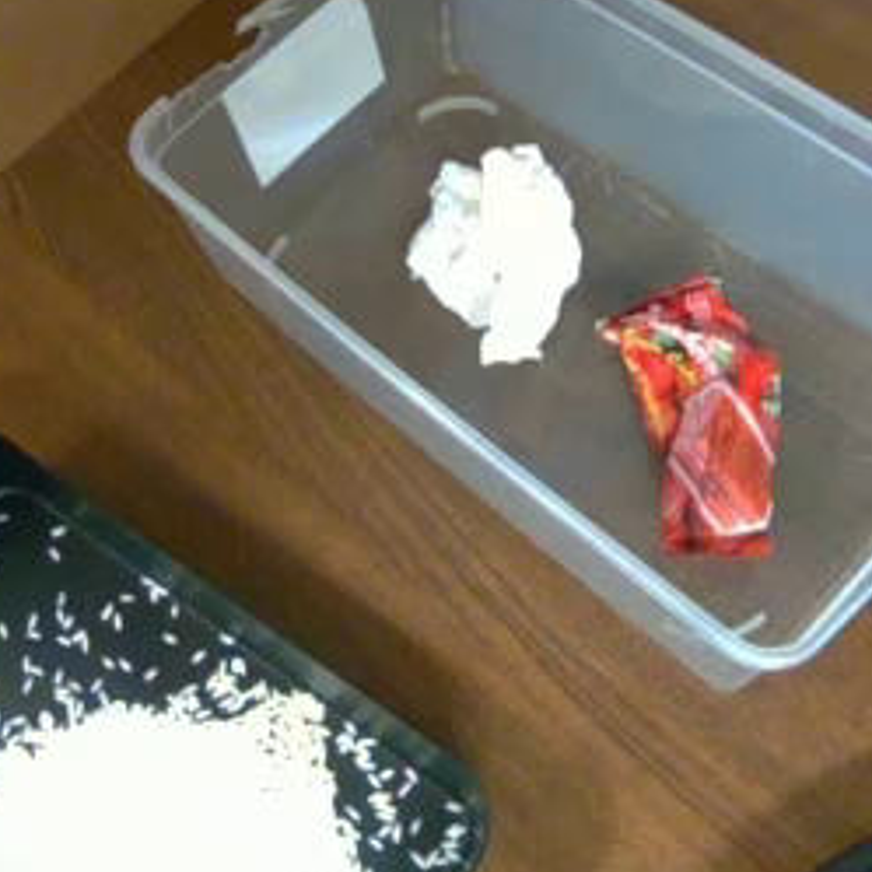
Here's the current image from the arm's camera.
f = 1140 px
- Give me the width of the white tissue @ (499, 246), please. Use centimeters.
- roughly 6.8 cm
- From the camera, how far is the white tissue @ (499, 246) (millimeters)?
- roughly 484 mm
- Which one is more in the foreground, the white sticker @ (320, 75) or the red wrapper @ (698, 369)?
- the red wrapper
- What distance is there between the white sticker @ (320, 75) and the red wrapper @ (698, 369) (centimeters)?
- roughly 21.4 cm
